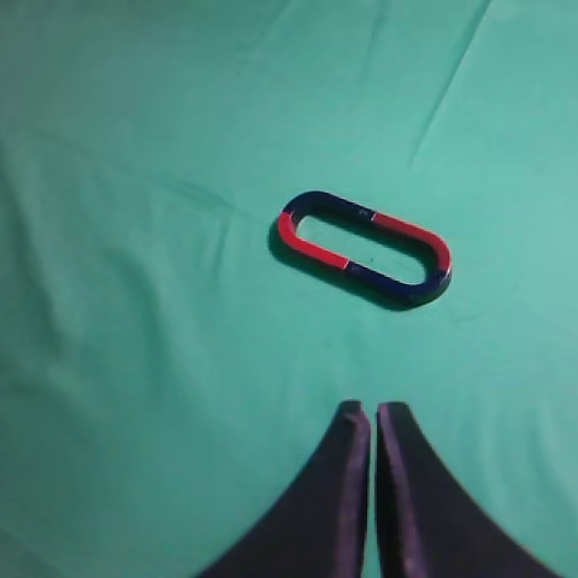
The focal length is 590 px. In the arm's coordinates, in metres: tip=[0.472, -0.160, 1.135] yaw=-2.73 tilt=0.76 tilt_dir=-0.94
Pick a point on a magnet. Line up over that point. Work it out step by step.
Magnet: pixel (401, 284)
Where the gripper would land: (450, 437)
Gap right in the picture ≈ -0.033 m
Gap up in the picture ≈ 0.118 m
Picture right, in the arm's axes = (cos(yaw), sin(yaw)) = (cos(-2.73), sin(-2.73)) = (-0.916, -0.400)
Picture up, in the arm's axes = (-sin(yaw), cos(yaw)) = (0.400, -0.916)
Move = gap right × picture right + gap up × picture up = -0.033 × (-0.916, -0.400) + 0.118 × (0.400, -0.916) = (0.077, -0.095) m
New position = tip + move = (0.472, -0.160) + (0.077, -0.095) = (0.549, -0.255) m
Distance to move = √(0.077² + (-0.095)²) = 0.122 m
Lined up before the move (within 0.02 m)? 0.122 ≥ 0.02, so no
